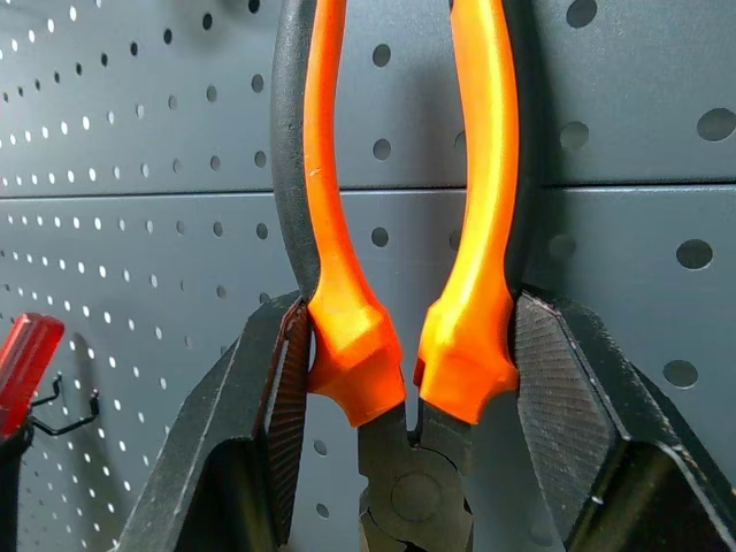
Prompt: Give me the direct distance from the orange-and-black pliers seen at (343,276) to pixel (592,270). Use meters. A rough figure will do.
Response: ~0.06 m

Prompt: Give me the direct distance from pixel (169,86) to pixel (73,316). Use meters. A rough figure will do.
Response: ~0.15 m

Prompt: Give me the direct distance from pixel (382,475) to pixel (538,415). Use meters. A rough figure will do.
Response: ~0.03 m

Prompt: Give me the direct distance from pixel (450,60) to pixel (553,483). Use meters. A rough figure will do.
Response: ~0.10 m

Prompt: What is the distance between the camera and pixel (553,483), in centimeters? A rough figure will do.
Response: About 7 cm from the camera.

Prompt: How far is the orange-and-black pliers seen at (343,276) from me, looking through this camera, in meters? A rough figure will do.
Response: Approximately 0.08 m.

